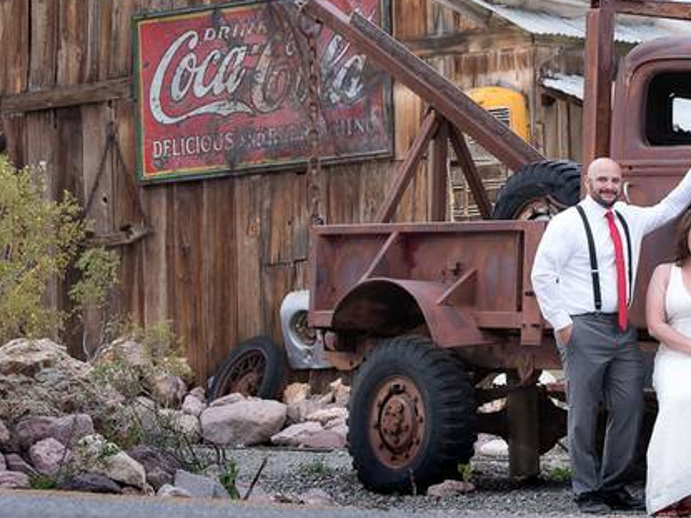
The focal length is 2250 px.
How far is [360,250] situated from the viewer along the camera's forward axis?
1493 centimetres

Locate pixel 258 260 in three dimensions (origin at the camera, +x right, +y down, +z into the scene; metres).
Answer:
(-0.91, 0.02, 23.97)

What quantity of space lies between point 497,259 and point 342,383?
26.5ft

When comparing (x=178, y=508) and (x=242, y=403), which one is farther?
(x=242, y=403)

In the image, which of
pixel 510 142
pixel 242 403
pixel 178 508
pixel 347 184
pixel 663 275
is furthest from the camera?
pixel 347 184

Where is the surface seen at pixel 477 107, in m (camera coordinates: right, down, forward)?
(0.90, -1.03, 15.34)

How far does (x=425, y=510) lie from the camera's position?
471 inches

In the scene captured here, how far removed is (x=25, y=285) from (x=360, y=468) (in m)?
3.70

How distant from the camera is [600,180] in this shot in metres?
12.3

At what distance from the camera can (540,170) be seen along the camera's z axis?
47.0ft

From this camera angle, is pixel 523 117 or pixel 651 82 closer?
pixel 651 82

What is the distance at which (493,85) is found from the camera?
70.6ft

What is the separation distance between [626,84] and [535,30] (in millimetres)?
7446

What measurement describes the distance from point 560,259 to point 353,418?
2.56 m

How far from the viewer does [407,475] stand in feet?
45.9

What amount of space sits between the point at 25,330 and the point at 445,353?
502 cm

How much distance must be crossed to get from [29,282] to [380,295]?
331 cm

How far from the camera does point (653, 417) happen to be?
13953 millimetres

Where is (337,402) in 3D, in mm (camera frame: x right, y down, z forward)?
(-77, 1365, 21604)

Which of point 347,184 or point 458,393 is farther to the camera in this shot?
point 347,184

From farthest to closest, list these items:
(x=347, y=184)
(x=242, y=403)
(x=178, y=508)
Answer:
(x=347, y=184), (x=242, y=403), (x=178, y=508)

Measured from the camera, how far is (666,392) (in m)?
12.1

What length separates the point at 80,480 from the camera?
13093 millimetres
